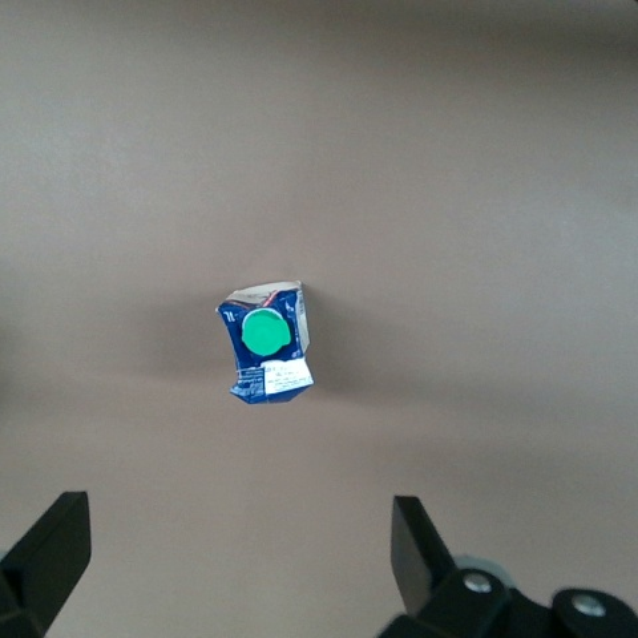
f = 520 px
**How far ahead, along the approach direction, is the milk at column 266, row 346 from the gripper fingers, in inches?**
about 8.3 in

